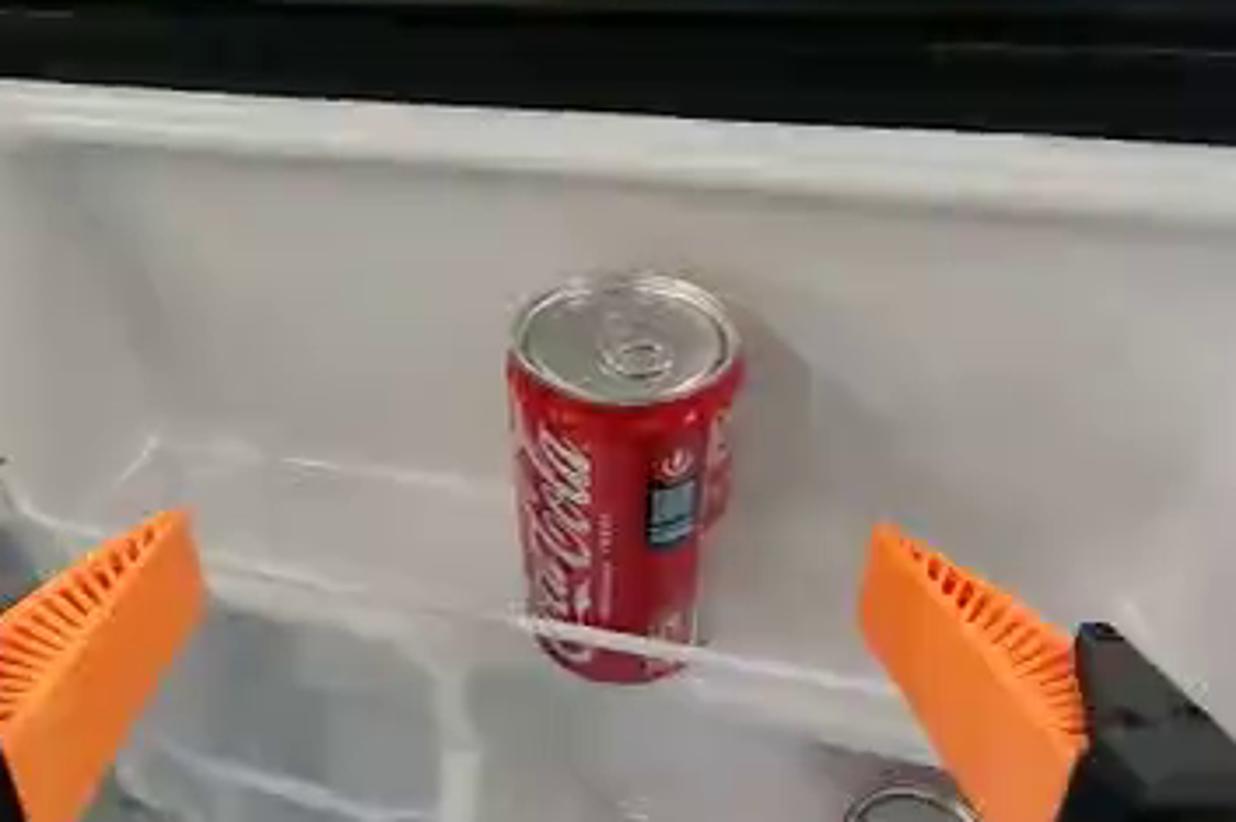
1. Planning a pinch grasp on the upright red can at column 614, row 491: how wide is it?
About 5.0 cm.
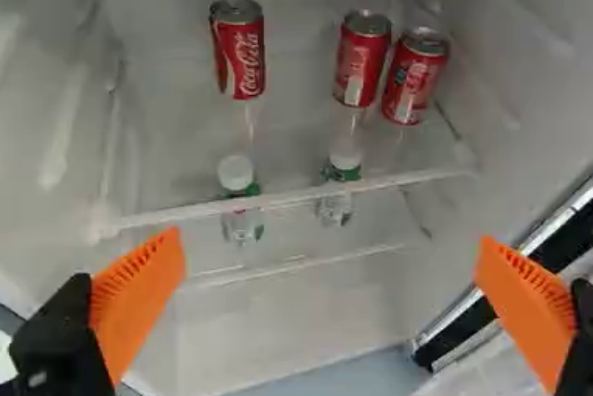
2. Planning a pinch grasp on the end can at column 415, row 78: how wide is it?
About 5.5 cm.
